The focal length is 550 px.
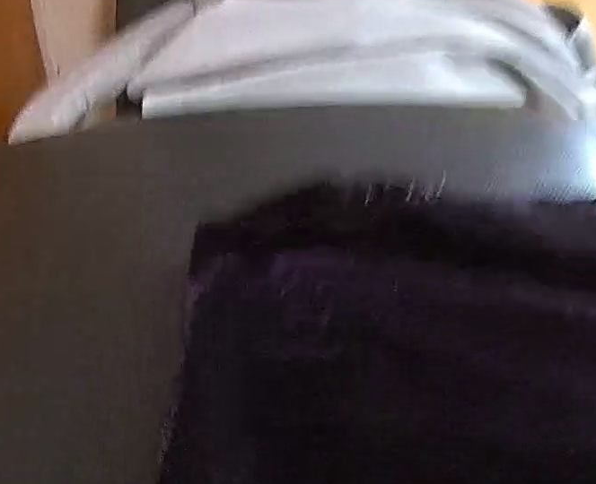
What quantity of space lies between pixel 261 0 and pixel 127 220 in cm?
56.5

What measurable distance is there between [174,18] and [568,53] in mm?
572

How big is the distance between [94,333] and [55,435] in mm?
49

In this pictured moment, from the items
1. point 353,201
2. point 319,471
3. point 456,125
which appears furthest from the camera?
point 456,125

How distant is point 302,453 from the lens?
13.8cm

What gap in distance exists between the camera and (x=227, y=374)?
0.552ft

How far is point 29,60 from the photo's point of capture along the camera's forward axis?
117.4 cm

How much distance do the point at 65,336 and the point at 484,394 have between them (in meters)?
0.17

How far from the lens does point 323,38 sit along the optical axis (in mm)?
621

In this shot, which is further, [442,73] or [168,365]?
[442,73]

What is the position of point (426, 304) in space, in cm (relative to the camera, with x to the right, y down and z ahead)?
(4.0, 2.0, 17.0)

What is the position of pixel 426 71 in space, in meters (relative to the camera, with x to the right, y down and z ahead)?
(0.128, -0.187, 0.566)

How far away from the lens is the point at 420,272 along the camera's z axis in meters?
0.18

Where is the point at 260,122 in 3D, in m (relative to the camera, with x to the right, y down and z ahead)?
(-0.027, -0.079, 0.360)

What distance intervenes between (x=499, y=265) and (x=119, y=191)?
0.725 feet

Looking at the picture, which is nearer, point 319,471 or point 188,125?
point 319,471

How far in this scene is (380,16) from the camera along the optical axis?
2.076 ft

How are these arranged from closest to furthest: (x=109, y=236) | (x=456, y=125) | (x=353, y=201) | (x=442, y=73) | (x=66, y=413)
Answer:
1. (x=66, y=413)
2. (x=353, y=201)
3. (x=109, y=236)
4. (x=456, y=125)
5. (x=442, y=73)

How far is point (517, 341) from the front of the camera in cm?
15.0

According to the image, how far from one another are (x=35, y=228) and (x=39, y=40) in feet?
3.82

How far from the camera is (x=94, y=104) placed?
1.976ft

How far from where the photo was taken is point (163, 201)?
0.956ft

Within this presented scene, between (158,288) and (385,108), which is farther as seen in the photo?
(385,108)
